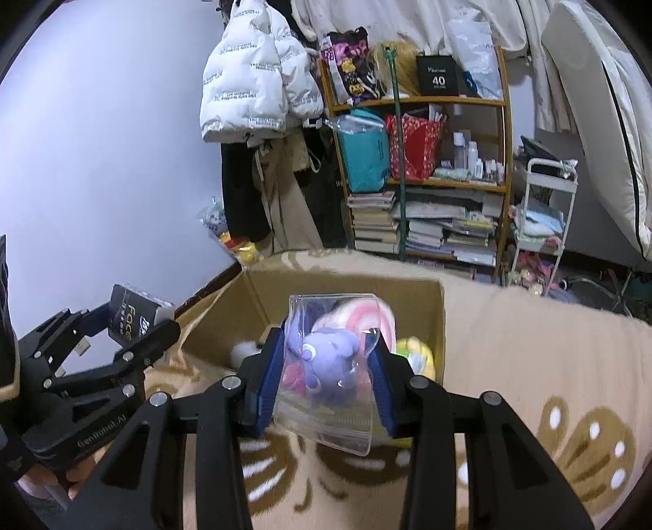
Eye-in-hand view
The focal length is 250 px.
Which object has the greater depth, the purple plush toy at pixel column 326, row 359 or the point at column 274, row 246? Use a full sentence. As for the purple plush toy at pixel column 326, row 359 and the point at column 274, row 246, the farther away is the point at column 274, row 246.
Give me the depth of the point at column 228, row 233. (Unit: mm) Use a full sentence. Along the camera's viewing axis, the point at column 228, row 233 is 1103 mm out.
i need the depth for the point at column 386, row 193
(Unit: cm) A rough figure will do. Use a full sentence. The camera sees the point at column 386, row 193 at a depth of 97 cm.
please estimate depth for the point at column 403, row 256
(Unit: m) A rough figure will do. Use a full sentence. From where the picture was taken, the point at column 403, row 256 is about 1.06 m away.
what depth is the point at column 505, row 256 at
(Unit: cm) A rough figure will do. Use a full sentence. Relative to the camera, the point at column 505, row 256 sits at a depth of 91 cm.
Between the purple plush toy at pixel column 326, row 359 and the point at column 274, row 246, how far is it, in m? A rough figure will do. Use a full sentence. The 3D distance between the point at column 274, row 246 and the purple plush toy at pixel column 326, row 359 comes to 1.11 m.
